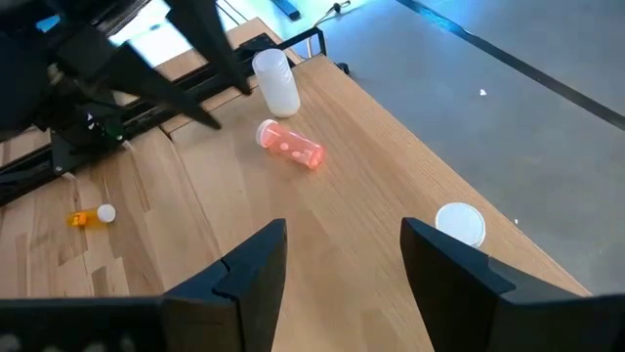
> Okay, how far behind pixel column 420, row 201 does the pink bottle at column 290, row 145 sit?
Approx. 5.0cm
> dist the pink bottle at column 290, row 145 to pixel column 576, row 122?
Approx. 161.3cm
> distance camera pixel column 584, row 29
Approx. 169.1cm
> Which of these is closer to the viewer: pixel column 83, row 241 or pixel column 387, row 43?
Pixel column 83, row 241
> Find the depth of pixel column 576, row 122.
Approx. 138.9cm
